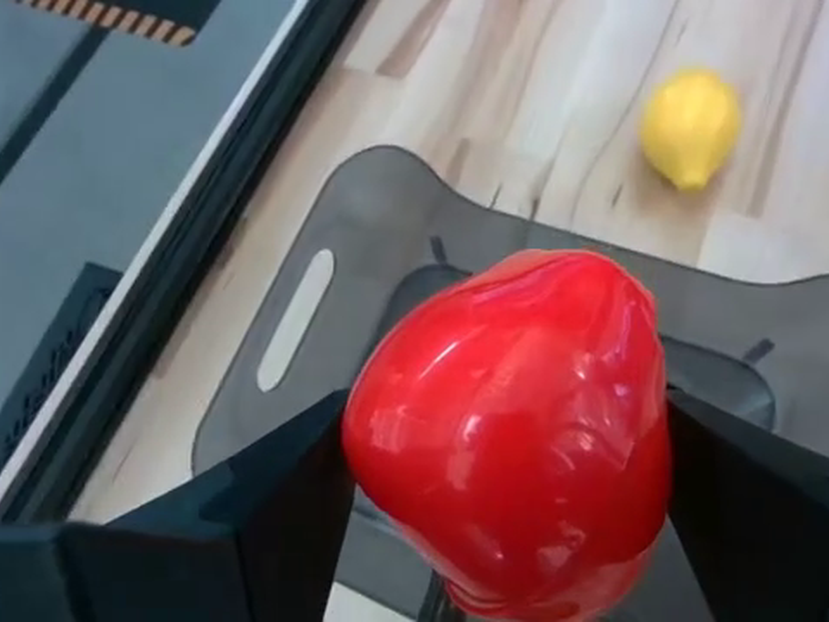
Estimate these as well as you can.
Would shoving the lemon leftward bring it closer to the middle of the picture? Yes.
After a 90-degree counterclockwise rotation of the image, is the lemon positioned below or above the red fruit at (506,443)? Above.
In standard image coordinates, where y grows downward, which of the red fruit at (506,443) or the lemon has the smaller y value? The lemon.
